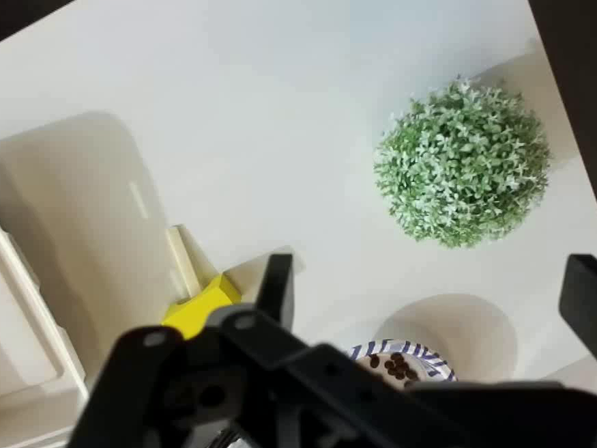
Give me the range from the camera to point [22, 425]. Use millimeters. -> The camera is 468 mm from point [22, 425].
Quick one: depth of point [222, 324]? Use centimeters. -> It's roughly 11.6 cm from the lens.
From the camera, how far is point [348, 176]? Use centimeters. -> Point [348, 176] sits about 43.8 cm away.
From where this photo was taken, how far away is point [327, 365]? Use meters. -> Approximately 0.092 m.
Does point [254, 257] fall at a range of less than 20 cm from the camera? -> No.
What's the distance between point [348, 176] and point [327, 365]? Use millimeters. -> Just about 354 mm.
